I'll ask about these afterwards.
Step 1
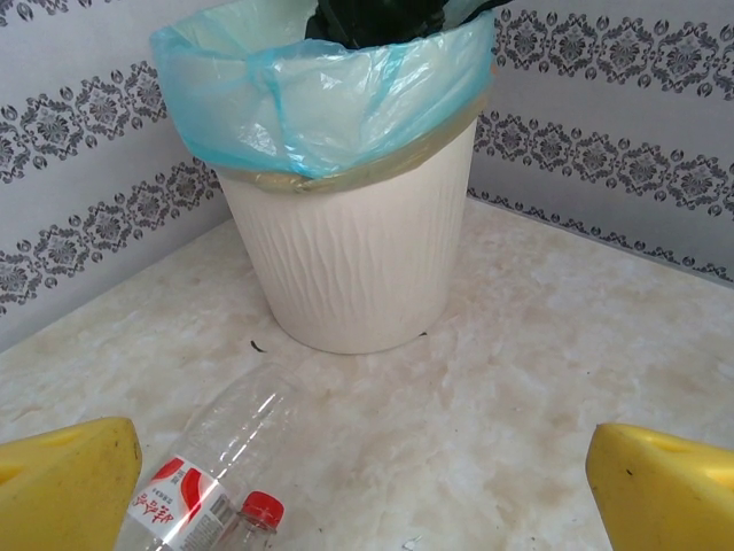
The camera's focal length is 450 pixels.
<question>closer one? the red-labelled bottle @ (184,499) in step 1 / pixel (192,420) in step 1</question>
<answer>The red-labelled bottle @ (184,499) in step 1 is closer to the camera.</answer>
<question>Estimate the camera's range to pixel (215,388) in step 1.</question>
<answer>About 18.1in from the camera.</answer>
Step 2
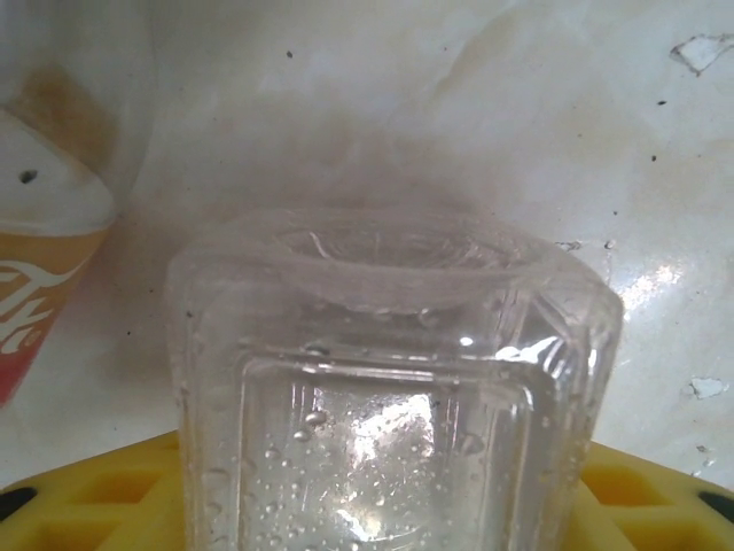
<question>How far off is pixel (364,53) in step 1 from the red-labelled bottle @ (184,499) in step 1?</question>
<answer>They're about 12.5in apart.</answer>
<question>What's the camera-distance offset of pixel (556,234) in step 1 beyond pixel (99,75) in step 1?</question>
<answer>Approximately 3.7in.</answer>
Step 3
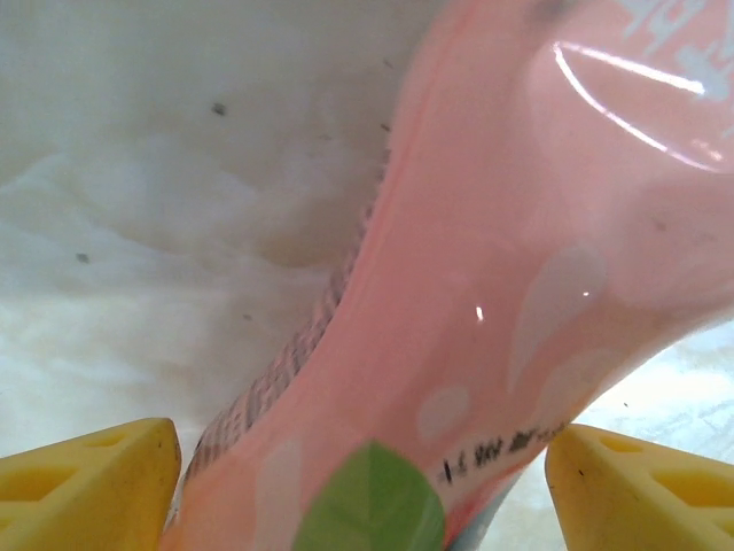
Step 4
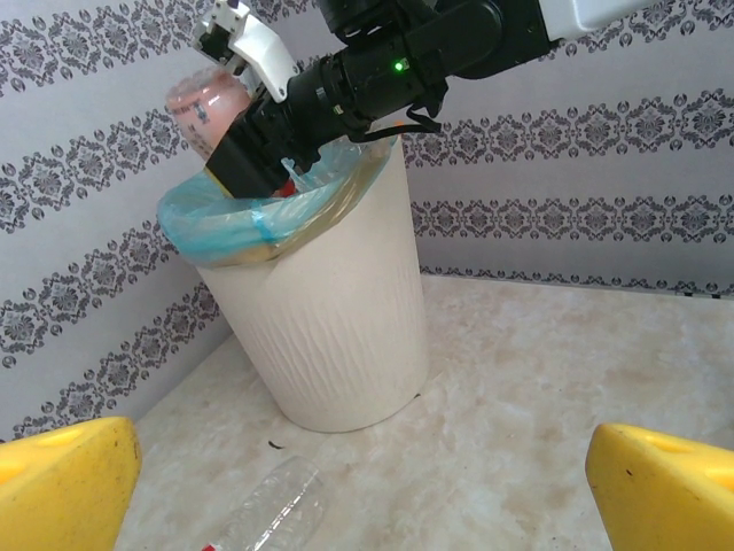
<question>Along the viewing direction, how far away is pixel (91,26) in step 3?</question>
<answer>Looks like 4.2in.</answer>
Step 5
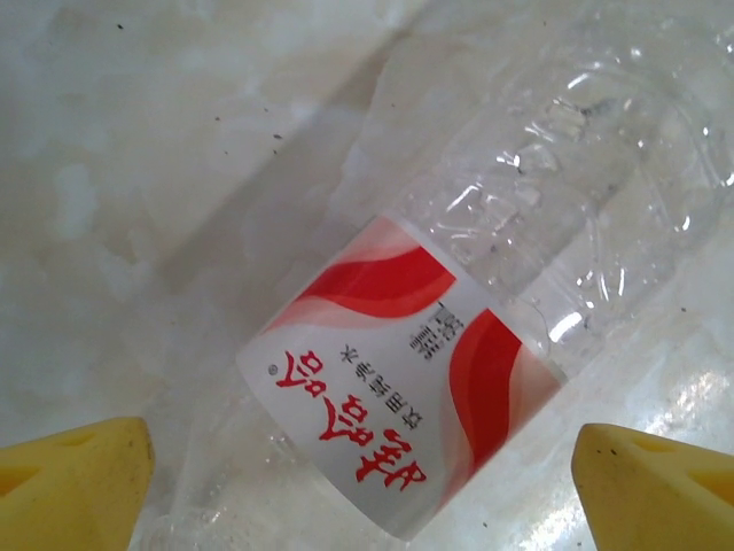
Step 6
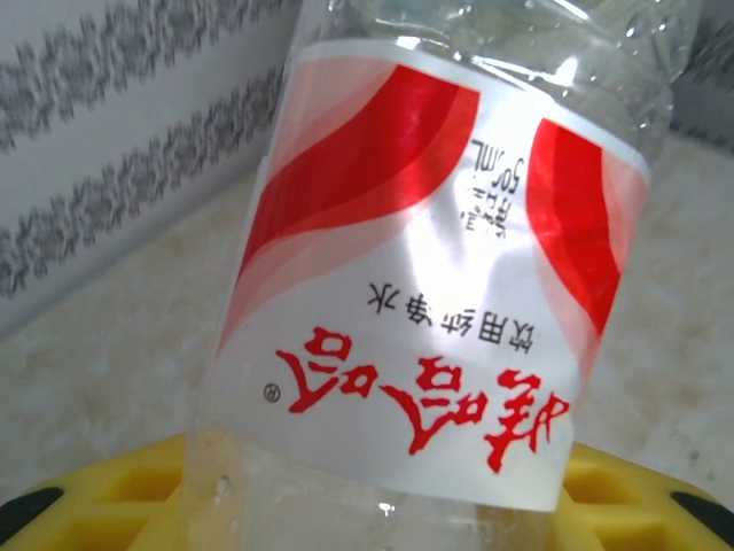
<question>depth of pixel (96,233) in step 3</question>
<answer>Pixel (96,233) in step 3 sits about 4.8in away.</answer>
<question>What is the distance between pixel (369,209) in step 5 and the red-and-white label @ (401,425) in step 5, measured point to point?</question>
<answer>approx 3.3in</answer>
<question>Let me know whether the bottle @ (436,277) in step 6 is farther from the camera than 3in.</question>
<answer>no</answer>
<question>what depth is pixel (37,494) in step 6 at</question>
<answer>That's 2.5in.</answer>
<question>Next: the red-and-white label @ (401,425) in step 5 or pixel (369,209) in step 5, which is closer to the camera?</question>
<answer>That would be the red-and-white label @ (401,425) in step 5.</answer>
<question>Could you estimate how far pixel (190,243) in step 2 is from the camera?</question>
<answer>Approximately 4.2in.</answer>
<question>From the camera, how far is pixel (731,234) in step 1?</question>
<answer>The depth is 21.2in.</answer>
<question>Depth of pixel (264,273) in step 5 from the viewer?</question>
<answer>Approximately 6.0in.</answer>
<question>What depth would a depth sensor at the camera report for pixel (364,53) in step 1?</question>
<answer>10.4in from the camera.</answer>
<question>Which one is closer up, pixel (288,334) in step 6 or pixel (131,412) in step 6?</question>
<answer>The nearer one is pixel (288,334) in step 6.</answer>
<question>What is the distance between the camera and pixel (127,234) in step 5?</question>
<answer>Somewhere near 6.0in.</answer>
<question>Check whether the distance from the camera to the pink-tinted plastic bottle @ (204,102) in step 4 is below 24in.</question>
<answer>yes</answer>
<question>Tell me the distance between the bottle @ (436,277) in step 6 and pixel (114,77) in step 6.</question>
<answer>Best guess: 20.4in.</answer>
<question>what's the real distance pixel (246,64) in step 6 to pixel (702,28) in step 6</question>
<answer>It's about 22.2in.</answer>
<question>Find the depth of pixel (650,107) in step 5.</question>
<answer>That's 6.0in.</answer>
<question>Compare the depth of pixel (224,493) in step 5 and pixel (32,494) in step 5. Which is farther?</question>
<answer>Farther: pixel (224,493) in step 5</answer>
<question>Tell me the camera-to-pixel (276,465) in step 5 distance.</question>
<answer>It's roughly 5.9in from the lens.</answer>
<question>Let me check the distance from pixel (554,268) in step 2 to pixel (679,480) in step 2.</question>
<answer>Somewhere around 1.9in.</answer>
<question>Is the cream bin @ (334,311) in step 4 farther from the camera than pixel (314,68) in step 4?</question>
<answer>yes</answer>
